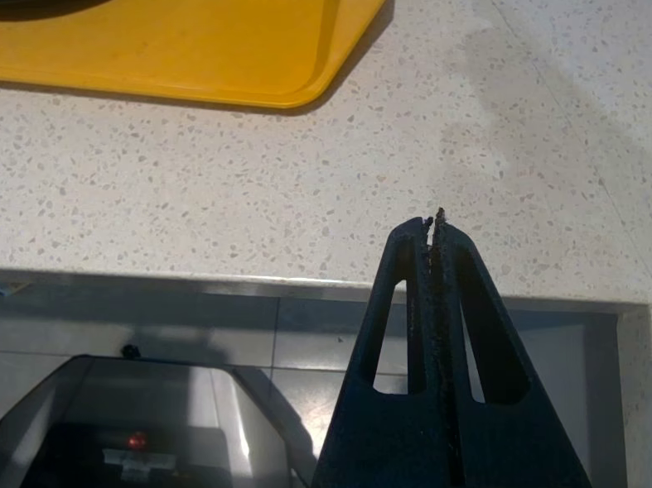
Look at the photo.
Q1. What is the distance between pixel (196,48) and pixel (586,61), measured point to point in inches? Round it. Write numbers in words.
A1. Nine inches

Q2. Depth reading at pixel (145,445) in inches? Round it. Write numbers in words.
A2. Thirty-three inches

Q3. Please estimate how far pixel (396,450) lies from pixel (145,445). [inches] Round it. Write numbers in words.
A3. Thirty-four inches

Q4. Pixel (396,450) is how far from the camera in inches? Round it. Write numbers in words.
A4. Three inches

